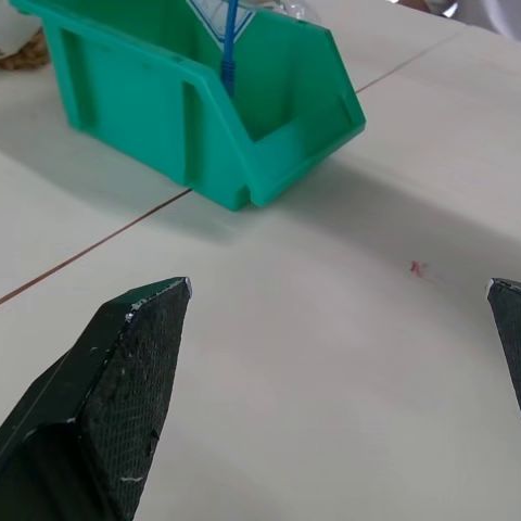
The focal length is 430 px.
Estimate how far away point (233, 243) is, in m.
0.223
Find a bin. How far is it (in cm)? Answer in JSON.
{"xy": [167, 109], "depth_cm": 21.3}
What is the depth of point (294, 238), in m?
0.231
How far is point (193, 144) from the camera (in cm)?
22.1
